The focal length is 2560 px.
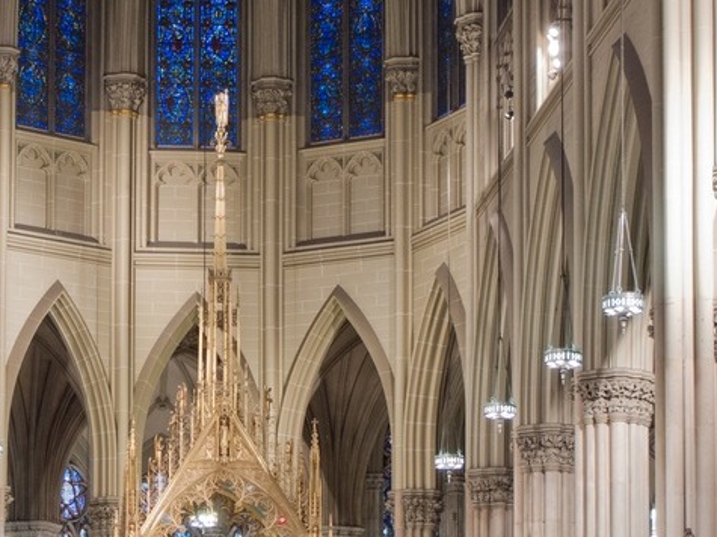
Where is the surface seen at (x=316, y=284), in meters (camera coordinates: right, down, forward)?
(-0.78, 0.29, 47.38)

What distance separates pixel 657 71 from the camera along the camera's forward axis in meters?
29.6

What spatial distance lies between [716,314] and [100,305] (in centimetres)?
2028

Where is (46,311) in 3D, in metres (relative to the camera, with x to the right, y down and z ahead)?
(-5.62, 0.77, 45.98)

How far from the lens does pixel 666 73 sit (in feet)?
95.3

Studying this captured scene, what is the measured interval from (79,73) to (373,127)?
5715 mm

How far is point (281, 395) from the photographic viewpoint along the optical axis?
4721cm

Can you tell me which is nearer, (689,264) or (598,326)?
(689,264)

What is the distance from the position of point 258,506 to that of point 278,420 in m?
4.84

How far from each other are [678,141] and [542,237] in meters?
9.23

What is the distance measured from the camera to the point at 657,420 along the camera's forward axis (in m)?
28.9

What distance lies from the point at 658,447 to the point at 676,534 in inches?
50.5

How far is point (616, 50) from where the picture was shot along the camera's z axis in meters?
32.6

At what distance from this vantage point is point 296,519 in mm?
41018

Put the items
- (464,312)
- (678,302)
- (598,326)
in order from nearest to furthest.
(678,302)
(598,326)
(464,312)

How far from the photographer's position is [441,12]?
4689 cm

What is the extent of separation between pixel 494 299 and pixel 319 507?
14.5 ft

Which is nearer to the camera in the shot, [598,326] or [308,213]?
[598,326]

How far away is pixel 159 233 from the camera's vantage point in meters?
47.9

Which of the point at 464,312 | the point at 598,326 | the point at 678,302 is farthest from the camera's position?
the point at 464,312

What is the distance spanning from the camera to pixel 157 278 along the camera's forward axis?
47436mm

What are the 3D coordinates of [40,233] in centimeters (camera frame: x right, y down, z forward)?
(-577, -64, 4632)

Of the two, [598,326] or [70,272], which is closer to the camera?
[598,326]
